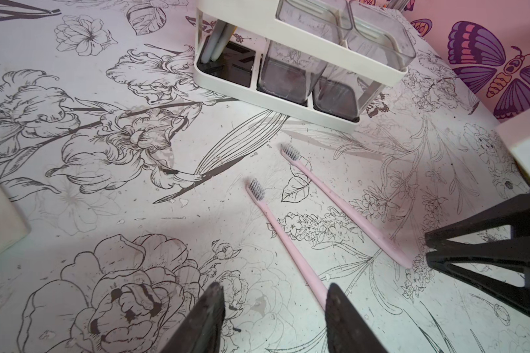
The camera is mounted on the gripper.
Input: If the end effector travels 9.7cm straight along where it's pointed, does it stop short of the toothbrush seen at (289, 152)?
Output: Yes.
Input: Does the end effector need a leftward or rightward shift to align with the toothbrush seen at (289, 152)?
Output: right
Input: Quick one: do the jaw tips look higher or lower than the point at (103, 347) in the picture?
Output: Higher.
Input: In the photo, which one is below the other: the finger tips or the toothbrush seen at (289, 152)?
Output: The finger tips.
